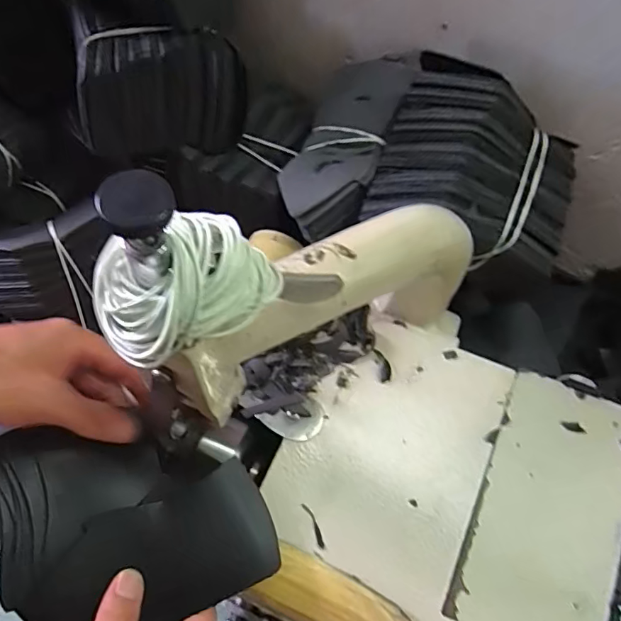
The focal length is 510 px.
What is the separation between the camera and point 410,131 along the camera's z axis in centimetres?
39.5

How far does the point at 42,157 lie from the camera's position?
497mm

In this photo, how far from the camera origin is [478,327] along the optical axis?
486mm

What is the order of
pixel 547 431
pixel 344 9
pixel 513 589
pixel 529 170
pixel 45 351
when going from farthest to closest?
pixel 344 9, pixel 529 170, pixel 547 431, pixel 513 589, pixel 45 351

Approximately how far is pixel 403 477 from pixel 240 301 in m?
0.200

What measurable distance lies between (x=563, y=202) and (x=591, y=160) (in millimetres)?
70

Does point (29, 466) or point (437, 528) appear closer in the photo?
point (29, 466)

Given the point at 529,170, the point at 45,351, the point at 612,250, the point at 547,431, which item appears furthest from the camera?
the point at 612,250

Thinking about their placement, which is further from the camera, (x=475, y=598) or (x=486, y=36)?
(x=486, y=36)

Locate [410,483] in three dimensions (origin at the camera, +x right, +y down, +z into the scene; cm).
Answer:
(6.5, 11.6, 33.2)

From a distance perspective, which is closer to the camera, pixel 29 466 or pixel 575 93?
pixel 29 466

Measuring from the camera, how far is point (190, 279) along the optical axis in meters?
0.182

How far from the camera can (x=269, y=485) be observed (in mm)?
323

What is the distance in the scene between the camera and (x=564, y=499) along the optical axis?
33.8 cm

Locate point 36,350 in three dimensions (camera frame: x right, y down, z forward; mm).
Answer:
(-156, 23, 274)

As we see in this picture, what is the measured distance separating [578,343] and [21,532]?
18.42 inches

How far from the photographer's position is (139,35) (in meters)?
0.418

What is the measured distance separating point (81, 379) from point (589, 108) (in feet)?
1.369

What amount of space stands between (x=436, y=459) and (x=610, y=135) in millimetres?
289

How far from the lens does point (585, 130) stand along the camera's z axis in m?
0.442

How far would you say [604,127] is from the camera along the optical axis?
43.7 cm

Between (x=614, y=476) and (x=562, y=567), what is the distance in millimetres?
75

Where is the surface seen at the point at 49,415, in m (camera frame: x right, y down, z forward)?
(-0.145, 0.059, 0.264)
